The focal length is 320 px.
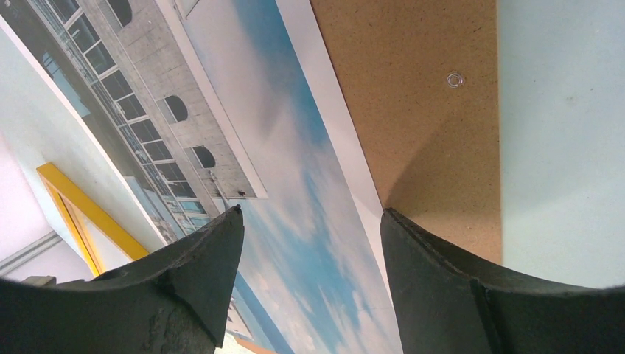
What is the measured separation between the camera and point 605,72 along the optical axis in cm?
8.6

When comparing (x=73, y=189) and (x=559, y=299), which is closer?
(x=559, y=299)

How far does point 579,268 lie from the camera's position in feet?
0.383

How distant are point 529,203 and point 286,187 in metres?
0.114

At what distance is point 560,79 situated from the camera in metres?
0.091

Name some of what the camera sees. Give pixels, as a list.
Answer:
- small metal ring (455,79)

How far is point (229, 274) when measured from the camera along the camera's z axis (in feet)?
0.403

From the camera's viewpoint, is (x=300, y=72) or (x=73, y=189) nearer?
(x=300, y=72)

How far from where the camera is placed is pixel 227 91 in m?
0.164

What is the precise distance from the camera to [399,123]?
12.3cm

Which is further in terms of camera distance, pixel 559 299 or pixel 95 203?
pixel 95 203

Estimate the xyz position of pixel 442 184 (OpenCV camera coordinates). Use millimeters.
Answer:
(50, 3, 127)

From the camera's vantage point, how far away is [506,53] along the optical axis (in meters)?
0.094

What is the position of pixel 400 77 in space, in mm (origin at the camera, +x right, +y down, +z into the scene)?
(29, -35, 113)

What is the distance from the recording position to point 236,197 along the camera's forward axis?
21.3 centimetres

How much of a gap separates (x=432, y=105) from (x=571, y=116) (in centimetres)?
4.0

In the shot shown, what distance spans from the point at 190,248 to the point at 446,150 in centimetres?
9.4

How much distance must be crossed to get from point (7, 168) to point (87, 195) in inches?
13.24
